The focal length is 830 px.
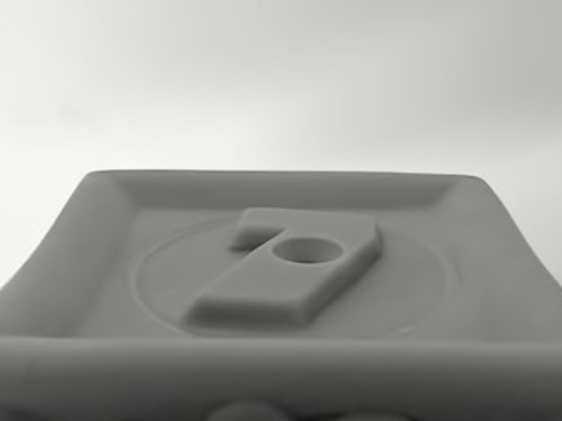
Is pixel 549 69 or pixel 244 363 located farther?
pixel 549 69

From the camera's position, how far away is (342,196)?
105 millimetres

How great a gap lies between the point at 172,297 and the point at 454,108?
0.179 meters

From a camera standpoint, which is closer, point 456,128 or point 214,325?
point 214,325

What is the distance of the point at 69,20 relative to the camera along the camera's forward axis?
9.51 inches

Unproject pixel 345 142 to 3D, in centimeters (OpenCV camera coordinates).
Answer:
(1.9, -2.0, 24.8)

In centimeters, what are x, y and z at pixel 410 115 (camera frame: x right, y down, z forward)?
(3.9, -2.9, 24.5)

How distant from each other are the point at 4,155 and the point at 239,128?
0.072 metres

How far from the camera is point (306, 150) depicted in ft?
0.819

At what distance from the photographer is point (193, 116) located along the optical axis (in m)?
0.248

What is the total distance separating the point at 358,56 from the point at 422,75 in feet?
0.064

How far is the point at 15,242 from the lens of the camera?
263 millimetres

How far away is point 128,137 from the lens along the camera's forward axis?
0.251 metres

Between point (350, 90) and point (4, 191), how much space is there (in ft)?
0.363

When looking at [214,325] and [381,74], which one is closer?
[214,325]

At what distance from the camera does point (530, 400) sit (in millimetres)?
70

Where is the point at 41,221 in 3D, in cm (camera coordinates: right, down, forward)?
(-7.4, 0.3, 26.1)

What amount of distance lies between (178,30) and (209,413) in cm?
18.6

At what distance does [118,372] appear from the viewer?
0.224ft

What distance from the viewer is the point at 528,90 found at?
0.791 feet
